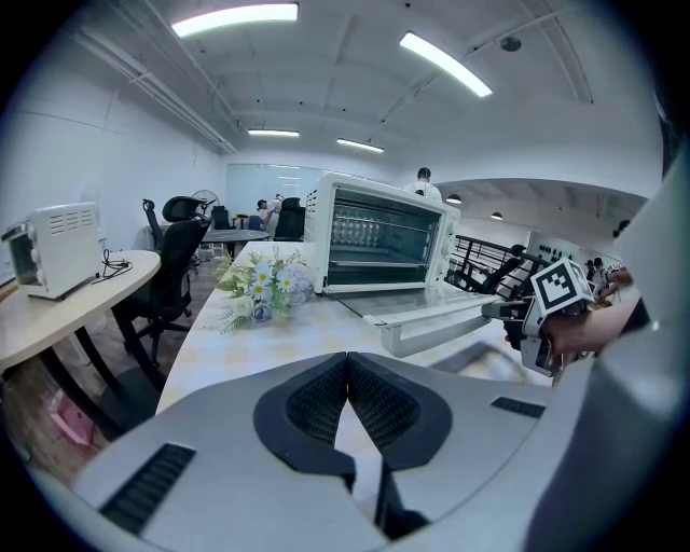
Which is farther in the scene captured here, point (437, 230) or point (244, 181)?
point (244, 181)

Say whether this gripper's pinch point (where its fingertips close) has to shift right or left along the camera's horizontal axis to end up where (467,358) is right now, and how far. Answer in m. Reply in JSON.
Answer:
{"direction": "right", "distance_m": 0.223}

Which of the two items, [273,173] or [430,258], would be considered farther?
[273,173]

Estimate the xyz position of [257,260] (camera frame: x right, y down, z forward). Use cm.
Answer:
(-17.3, -2.7, 29.4)

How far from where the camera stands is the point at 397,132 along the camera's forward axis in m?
3.80

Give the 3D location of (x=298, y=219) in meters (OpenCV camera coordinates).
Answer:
(-0.676, -0.770, 2.179)

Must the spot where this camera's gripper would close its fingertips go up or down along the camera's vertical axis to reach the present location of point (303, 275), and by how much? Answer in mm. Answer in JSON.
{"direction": "up", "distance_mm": 50}

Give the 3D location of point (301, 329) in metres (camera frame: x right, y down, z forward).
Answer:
(-0.085, 0.105, 0.293)

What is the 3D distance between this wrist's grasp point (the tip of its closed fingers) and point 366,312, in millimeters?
270

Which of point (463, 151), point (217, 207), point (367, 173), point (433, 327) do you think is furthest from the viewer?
point (367, 173)

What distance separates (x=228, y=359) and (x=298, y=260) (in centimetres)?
23.7

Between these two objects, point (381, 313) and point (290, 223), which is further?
point (290, 223)

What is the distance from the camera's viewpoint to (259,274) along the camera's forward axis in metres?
0.27

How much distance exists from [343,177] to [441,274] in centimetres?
42.1

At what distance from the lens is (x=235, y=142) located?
3.58 m

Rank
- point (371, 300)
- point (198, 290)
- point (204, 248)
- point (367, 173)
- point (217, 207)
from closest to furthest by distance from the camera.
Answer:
point (371, 300), point (198, 290), point (204, 248), point (217, 207), point (367, 173)

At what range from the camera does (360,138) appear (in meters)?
4.11

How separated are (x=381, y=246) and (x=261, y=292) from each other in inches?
20.08

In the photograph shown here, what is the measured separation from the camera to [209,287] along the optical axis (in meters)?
1.94

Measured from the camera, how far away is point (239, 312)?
27.1 centimetres

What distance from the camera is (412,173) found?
442.4 centimetres

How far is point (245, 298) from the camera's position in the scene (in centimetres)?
27.4

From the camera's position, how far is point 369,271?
1.383ft

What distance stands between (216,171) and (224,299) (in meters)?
5.68

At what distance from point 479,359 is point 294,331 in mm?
360

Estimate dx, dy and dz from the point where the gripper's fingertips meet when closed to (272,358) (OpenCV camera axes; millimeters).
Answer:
(-120, 74, 108)

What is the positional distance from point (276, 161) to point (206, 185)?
212.0 centimetres
